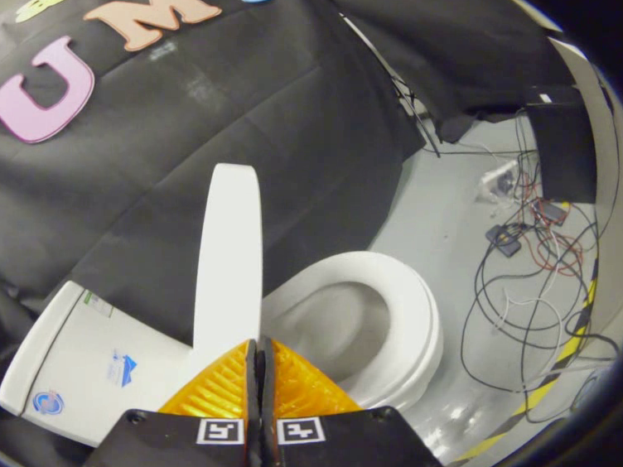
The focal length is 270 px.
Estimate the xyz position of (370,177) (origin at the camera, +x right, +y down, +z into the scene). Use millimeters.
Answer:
(215, -225, 932)

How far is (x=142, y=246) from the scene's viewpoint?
59.1 centimetres

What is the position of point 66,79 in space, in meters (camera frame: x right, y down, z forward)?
(-0.574, -0.462, 0.345)

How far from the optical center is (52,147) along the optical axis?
39.6cm

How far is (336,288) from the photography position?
460mm

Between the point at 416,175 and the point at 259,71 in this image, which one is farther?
the point at 416,175

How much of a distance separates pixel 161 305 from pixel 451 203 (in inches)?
40.56

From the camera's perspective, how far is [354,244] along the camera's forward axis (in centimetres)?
96.7

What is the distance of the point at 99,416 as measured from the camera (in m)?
0.186

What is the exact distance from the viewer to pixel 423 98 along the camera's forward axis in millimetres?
1044

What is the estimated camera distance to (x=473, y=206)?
2.722 feet

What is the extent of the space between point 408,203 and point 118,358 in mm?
1070

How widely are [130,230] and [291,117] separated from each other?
0.562 m

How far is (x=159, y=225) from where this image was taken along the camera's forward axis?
1.977 ft

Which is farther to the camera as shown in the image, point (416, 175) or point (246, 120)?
point (416, 175)

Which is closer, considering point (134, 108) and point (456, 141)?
point (134, 108)

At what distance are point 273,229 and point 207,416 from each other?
0.717 m

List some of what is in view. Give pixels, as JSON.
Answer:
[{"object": "toilet lid", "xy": [229, 254]}]
